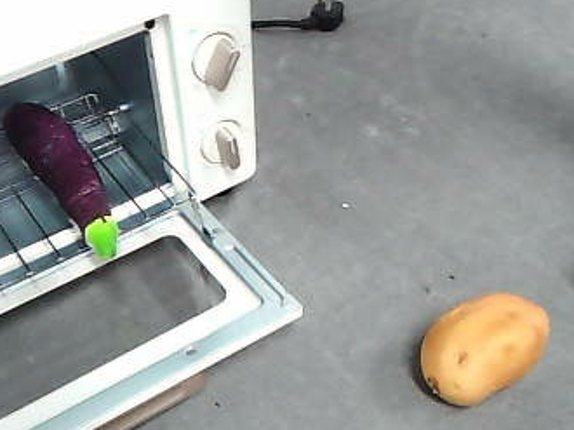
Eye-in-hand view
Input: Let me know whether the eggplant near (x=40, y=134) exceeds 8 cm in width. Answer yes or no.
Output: No.
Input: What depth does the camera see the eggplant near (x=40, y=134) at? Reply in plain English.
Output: The camera is 57.3 cm from the eggplant near (x=40, y=134).
